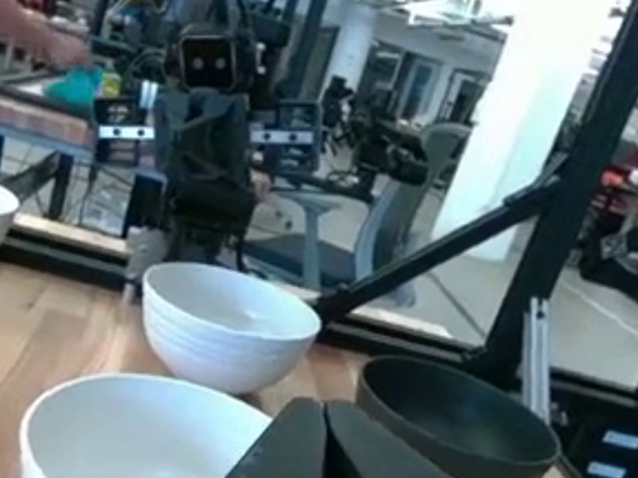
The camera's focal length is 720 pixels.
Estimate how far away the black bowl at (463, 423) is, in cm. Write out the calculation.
Real size: about 15.4 cm
Opposite edges: (373, 360), (539, 476)
Size in pixels = sqrt((539 - 373)^2 + (476 - 360)^2) = 203 px
Depth = focal length * real size / size in pixels = 720 * 15.4 / 203 = 54.6 cm
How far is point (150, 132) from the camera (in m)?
0.64
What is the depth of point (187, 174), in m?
0.61
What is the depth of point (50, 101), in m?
1.88
